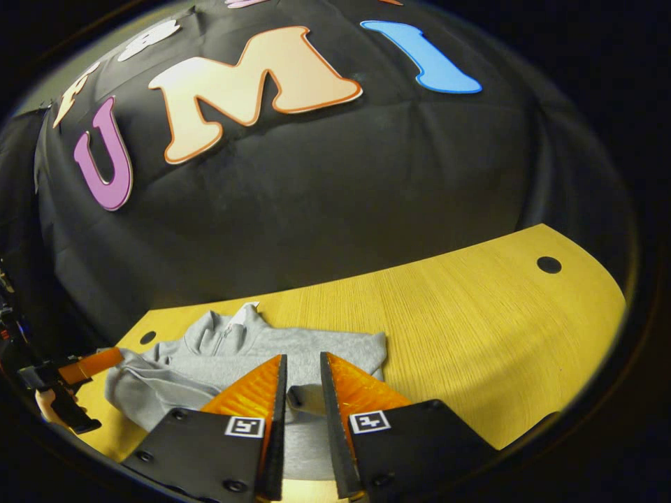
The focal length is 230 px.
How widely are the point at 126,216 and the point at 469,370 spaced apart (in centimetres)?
69.5

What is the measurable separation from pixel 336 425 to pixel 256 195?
37.3 cm

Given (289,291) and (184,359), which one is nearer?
(184,359)

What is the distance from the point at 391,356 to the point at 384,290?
0.507 ft

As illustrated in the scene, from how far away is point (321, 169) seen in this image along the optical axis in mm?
342

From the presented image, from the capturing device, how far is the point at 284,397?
86 mm

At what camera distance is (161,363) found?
0.270 meters

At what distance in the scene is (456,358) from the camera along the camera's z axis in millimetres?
202

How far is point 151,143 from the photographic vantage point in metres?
0.275

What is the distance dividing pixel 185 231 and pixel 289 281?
0.809ft

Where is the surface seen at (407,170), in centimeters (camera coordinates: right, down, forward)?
(12.9, -15.5, 35.0)

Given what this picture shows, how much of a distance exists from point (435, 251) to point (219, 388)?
457mm

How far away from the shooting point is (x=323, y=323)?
1.097 ft

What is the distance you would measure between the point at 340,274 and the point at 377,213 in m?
0.154

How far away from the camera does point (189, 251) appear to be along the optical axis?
0.403 metres

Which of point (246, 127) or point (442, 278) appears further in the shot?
point (442, 278)

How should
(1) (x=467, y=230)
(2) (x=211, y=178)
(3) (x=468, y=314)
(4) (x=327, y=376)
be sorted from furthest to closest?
(1) (x=467, y=230), (2) (x=211, y=178), (3) (x=468, y=314), (4) (x=327, y=376)

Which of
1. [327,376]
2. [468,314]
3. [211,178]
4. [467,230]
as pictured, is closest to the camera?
[327,376]

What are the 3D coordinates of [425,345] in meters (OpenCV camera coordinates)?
(0.115, 0.127, 0.238)

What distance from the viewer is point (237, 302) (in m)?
0.457

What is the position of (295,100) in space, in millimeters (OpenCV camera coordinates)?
(-52, -280, 284)

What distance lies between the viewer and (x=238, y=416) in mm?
63

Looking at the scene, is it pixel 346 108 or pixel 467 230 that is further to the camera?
pixel 467 230
